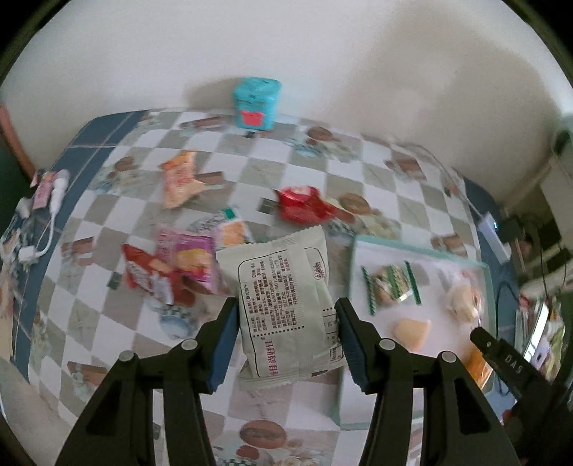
teleop here, will the grey-white snack packet @ column 283, row 280 fit between the pads at 0.03 m open? True or false? Answer: False
What's the straight distance from the pale jelly cup @ column 412, row 332 over to the red packet @ column 301, row 204? Answer in m. Answer: 0.209 m
Of the red packet @ column 301, row 204 and the grey-white snack packet @ column 283, row 280, which is a longer way from the camera? Answer: The red packet
The teal tin @ column 256, row 104 is how far from the teal-rimmed white tray @ column 412, row 247? Answer in m. Answer: 0.342 m
Work out how far the pale jelly cup is from the camera's viewpoint. Answer in m. Answer: 0.224 m
